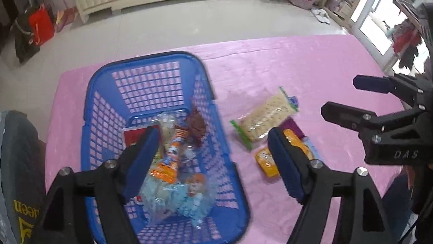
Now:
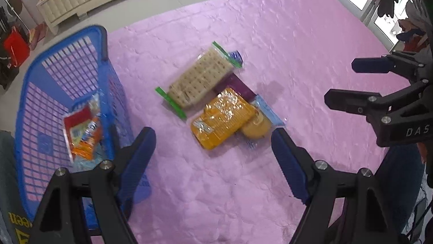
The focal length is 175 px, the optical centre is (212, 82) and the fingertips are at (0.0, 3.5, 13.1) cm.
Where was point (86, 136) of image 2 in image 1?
[168, 161]
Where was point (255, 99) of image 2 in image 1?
[306, 140]
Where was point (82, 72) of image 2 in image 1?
[154, 91]
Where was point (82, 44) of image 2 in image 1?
[168, 67]
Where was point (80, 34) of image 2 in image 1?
[168, 57]
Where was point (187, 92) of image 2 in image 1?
[257, 128]
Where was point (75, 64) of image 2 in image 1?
[151, 83]
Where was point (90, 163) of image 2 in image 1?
[172, 186]
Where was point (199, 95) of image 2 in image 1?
[266, 132]
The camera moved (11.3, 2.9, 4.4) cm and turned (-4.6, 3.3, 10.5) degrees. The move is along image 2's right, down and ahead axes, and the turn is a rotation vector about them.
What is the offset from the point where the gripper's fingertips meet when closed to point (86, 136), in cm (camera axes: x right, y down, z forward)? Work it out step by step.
Same point in image 1: (168, 161)
Lens distortion: too large to triangulate
Depth ≈ 17.0 cm
Right of the camera ≈ -16.0 cm
Down from the camera ≈ 6.9 cm
From the fingertips = (right, down, depth) - fingertips = (-16.0, 6.9, 17.0) - (0.0, 3.5, 13.1) = (-16.0, 3.4, 3.9) cm
Between the fingers? no
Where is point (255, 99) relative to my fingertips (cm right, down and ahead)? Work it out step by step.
Same point in image 1: (306, 140)
Lens distortion: too large to triangulate
Depth ≈ 26.1 cm
Right of the camera = (x - centre x) · depth / focal length = (255 - 212) · 26.1 / 175 = 6.4 cm
Down from the camera = (y - centre y) · depth / focal length = (99 - 82) · 26.1 / 175 = 2.5 cm
From the fingertips = (right, down, depth) - fingertips = (6.4, 2.5, 26.1) - (0.0, 3.5, 13.1) = (6.4, -1.0, 13.0) cm
Between the fingers? no
